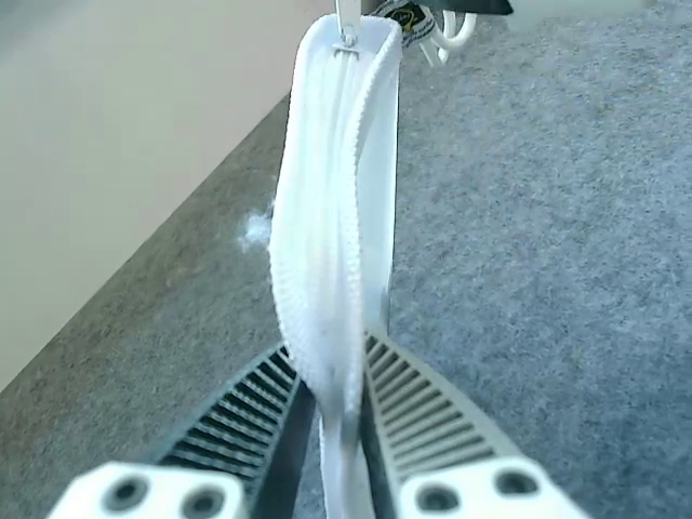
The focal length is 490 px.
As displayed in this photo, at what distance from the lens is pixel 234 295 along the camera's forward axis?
40.9cm

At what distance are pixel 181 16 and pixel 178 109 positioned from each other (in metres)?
0.087

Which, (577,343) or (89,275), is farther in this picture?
(89,275)

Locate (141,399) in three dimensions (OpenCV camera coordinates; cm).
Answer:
(-16.5, 11.5, 37.9)

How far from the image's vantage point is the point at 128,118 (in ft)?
1.545

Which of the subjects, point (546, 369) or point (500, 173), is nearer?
point (546, 369)

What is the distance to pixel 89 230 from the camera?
0.483 meters

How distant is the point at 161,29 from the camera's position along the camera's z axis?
1.516 feet

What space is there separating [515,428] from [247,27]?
0.462m

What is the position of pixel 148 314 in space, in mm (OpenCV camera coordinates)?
(-185, 57, 441)

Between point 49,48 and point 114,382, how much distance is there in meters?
0.284

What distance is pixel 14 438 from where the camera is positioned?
1.355 ft

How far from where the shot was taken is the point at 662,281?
0.266 m

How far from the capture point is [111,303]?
47.6cm

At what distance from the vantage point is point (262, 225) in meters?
0.453

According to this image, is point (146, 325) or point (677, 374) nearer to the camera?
point (677, 374)

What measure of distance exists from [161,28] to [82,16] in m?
0.068
